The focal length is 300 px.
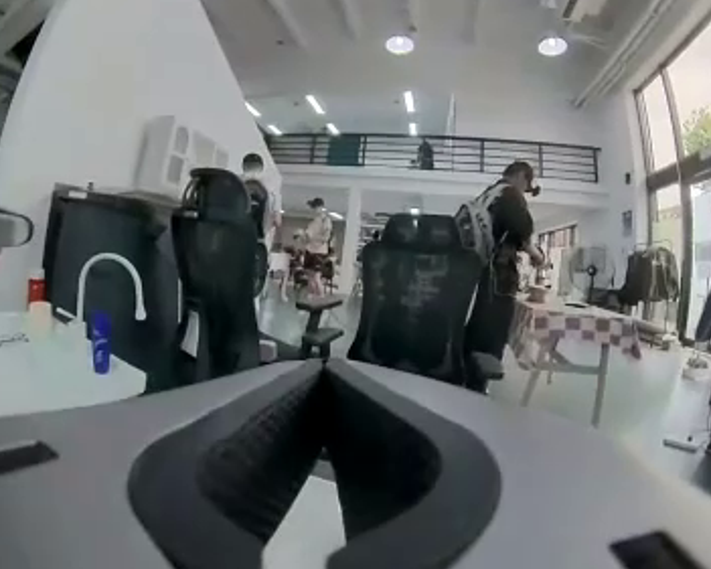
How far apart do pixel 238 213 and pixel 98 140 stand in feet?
6.193

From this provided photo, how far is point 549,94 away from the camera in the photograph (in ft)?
17.231

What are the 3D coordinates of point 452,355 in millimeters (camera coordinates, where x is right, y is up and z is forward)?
(395, -296, 1265)

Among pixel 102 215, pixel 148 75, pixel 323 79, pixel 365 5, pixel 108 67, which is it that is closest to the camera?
pixel 102 215

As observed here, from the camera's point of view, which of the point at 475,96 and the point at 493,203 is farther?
the point at 475,96

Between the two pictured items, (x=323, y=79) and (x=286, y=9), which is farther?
(x=323, y=79)

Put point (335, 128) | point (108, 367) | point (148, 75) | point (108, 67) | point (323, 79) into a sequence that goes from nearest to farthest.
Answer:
point (108, 367)
point (108, 67)
point (148, 75)
point (323, 79)
point (335, 128)

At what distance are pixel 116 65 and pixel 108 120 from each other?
1.472 ft

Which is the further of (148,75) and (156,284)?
(148,75)

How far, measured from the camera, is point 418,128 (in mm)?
7195

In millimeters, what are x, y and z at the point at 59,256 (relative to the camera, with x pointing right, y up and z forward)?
(-1276, 52, 997)

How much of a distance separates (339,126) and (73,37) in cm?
796.0

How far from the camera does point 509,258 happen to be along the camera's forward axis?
1.776m

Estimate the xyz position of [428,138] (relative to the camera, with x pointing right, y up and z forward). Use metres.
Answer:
(1.744, 3.274, 6.437)

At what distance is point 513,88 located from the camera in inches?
216.50

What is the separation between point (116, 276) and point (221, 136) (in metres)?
2.819

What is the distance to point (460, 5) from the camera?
439.6cm

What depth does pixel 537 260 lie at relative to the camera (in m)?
1.861

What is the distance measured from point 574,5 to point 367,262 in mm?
5059

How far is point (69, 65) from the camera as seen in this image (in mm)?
794

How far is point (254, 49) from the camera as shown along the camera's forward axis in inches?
237.48

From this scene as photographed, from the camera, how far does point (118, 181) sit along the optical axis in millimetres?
1987

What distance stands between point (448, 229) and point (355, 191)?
17.787 ft
